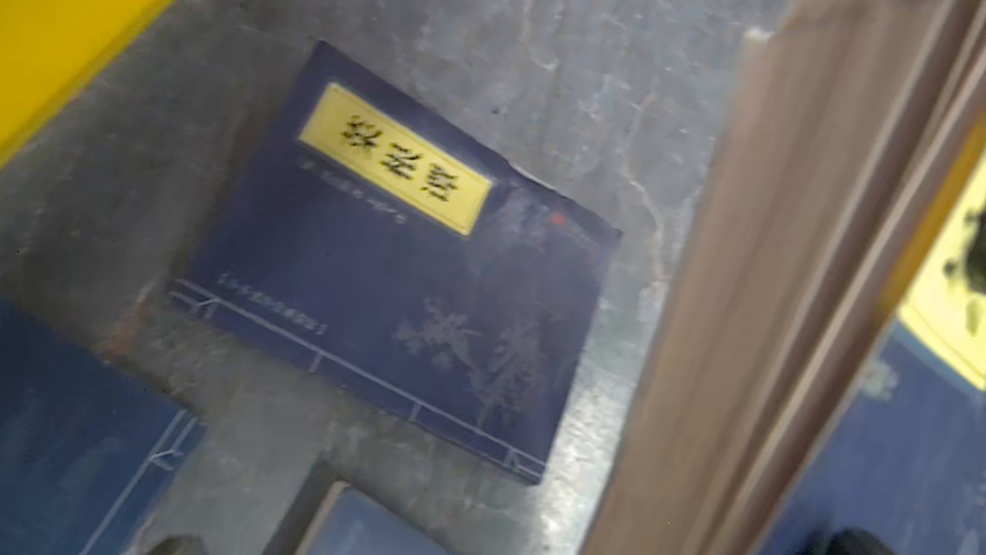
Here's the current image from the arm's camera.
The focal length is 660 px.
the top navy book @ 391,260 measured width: 131 millimeters
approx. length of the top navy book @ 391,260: 189 millimeters
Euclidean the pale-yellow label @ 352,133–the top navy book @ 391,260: 62 millimeters
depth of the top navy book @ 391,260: 323 millimeters
